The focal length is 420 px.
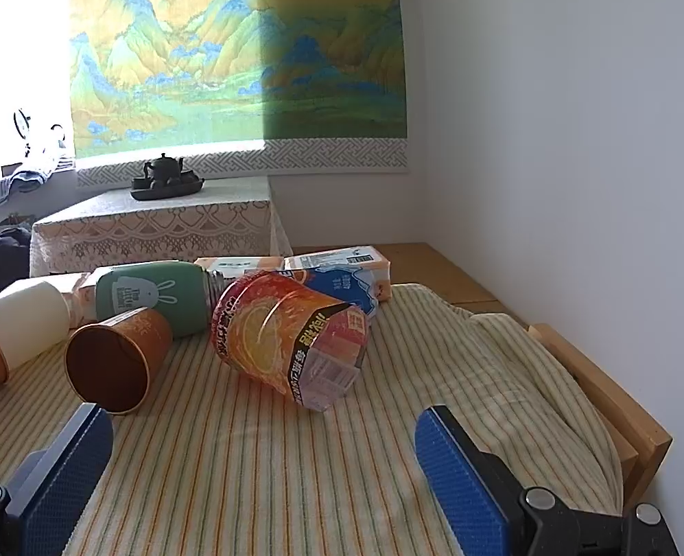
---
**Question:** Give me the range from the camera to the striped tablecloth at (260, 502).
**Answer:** 0.22 m

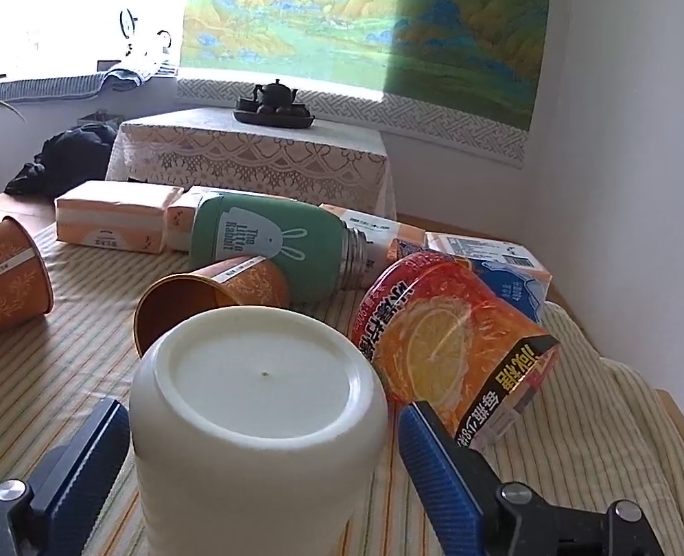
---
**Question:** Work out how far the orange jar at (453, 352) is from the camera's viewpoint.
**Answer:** 0.20 m

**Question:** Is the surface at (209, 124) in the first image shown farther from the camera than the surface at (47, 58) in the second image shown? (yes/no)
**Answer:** No

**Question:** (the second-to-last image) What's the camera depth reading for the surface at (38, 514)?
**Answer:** 0.06 m

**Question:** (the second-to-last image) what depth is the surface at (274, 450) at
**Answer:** 0.26 m

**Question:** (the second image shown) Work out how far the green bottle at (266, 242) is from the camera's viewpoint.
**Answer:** 0.28 m

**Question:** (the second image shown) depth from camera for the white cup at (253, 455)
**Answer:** 0.09 m

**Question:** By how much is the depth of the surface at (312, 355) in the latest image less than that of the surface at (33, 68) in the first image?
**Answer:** 1.75 m

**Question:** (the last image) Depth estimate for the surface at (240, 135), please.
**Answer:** 0.99 m

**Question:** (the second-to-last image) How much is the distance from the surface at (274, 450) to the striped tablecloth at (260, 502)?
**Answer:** 0.05 m

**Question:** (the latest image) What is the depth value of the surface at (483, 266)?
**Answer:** 0.31 m

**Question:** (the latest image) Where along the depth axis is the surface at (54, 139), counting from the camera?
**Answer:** 1.17 m

